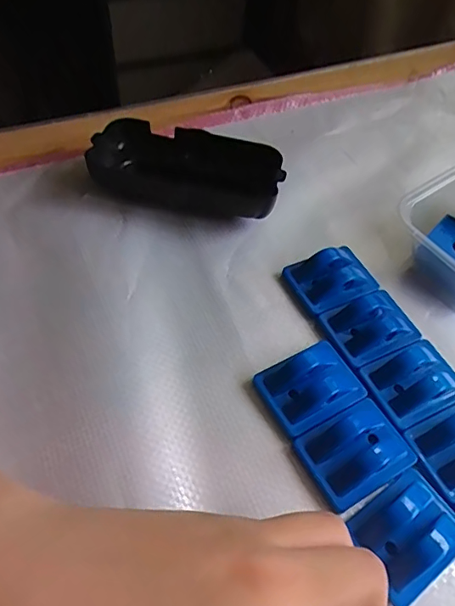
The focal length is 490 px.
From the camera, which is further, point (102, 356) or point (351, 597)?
point (102, 356)

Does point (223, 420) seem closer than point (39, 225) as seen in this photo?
Yes

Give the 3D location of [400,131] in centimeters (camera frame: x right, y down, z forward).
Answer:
(13.0, -12.9, 36.5)

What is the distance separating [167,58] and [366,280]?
102.0 centimetres

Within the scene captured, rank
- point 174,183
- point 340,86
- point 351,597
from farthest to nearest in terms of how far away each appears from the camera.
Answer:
point 340,86, point 174,183, point 351,597

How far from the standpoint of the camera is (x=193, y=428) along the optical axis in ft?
0.70

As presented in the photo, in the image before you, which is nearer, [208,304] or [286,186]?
[208,304]

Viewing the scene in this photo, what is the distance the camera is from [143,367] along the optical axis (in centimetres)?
23.0

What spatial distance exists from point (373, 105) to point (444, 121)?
0.06 m

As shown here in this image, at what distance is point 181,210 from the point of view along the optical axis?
28.8 centimetres

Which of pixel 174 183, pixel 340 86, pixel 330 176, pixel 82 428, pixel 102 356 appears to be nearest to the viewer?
pixel 82 428

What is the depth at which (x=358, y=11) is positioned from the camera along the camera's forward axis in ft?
3.40

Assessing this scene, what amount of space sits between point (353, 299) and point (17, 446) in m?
0.18

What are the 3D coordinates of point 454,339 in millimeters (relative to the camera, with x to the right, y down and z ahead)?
(119, 19, 254)

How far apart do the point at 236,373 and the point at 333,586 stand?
10.9 centimetres

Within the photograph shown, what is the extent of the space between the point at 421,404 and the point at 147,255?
16.0 centimetres

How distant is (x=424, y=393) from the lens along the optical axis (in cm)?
21.9

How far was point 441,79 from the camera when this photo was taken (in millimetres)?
416

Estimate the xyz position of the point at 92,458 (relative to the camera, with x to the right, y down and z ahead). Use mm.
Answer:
(-56, 65, 202)

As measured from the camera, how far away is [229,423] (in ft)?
0.71

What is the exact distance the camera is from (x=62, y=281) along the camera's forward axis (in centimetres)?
25.6

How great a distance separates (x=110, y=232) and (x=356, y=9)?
40.02 inches

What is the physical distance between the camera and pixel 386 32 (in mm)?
767
